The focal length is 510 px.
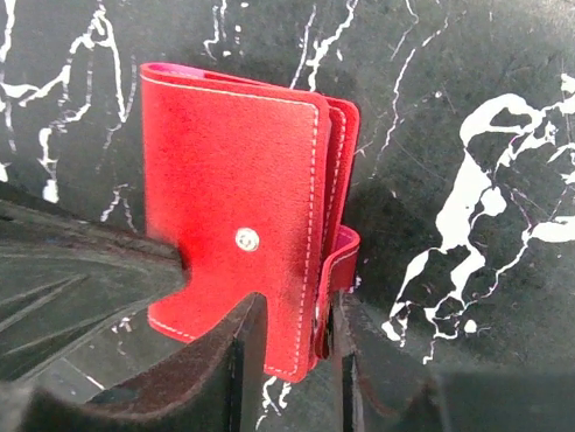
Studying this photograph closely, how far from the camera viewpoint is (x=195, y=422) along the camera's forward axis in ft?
0.231

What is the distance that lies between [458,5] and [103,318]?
15.2 centimetres

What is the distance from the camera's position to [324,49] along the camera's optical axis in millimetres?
161

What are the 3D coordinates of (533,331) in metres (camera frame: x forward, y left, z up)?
(0.153, -0.078, -0.036)

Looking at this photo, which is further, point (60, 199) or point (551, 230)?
point (60, 199)

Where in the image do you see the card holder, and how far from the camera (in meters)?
[230, 214], 0.173 meters

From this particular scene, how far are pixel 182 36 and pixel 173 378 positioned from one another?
0.136 meters

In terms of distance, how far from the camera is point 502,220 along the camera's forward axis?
5.87 inches

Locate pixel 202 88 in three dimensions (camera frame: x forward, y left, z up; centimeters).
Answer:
(16.1, 2.6, 3.9)

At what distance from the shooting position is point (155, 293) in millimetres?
186

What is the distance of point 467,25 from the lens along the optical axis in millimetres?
140

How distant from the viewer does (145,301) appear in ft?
0.607

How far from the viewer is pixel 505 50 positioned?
137mm

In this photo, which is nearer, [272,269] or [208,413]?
[208,413]

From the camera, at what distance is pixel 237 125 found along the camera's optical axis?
0.159 meters

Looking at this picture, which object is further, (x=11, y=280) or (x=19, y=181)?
(x=19, y=181)

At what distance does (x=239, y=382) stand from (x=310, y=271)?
6.6 cm

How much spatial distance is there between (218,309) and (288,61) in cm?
9.3
